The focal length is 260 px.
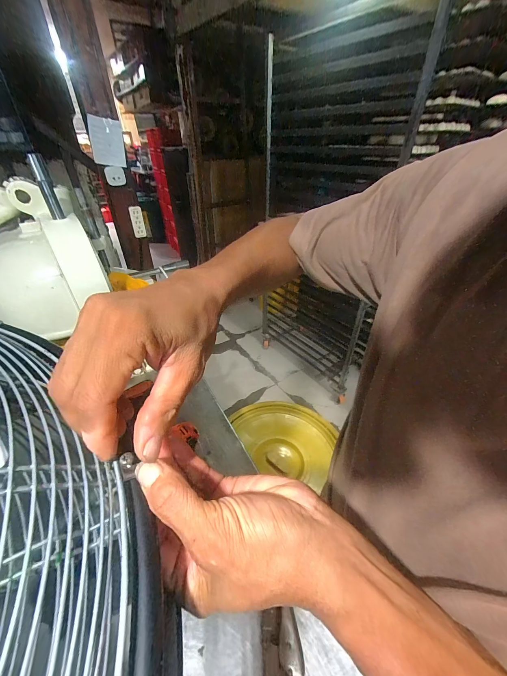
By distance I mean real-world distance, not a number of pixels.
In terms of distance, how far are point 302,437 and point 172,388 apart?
2.650 feet

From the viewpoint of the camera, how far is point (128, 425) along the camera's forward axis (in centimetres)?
18.1

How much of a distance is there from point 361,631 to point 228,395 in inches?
59.88

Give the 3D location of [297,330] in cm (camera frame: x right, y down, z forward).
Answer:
(31.4, -5.1, 189.9)

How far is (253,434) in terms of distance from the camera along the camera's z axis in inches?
34.79

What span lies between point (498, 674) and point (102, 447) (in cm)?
25.0

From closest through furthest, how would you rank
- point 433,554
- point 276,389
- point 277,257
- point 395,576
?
1. point 395,576
2. point 433,554
3. point 277,257
4. point 276,389

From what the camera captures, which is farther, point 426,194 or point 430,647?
point 426,194

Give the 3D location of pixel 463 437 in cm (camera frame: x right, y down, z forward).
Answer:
(13.5, 6.4, 17.0)

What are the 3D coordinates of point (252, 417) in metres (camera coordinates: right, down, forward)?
(-0.005, 0.279, 0.925)

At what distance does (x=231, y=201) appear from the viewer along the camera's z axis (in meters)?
1.879

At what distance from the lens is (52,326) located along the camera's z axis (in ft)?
2.052

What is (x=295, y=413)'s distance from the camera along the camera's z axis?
3.085ft

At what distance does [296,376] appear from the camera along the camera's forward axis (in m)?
1.779

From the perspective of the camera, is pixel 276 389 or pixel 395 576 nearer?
pixel 395 576

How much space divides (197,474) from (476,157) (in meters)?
0.302

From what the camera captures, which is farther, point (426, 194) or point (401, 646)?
point (426, 194)

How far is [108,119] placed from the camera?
0.835 meters

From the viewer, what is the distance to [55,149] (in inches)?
37.96

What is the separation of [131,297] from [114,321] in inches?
0.92

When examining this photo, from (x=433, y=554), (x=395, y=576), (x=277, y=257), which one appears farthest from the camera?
(x=277, y=257)

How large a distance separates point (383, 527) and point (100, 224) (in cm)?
204.3

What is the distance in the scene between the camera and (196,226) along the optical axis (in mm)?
2325
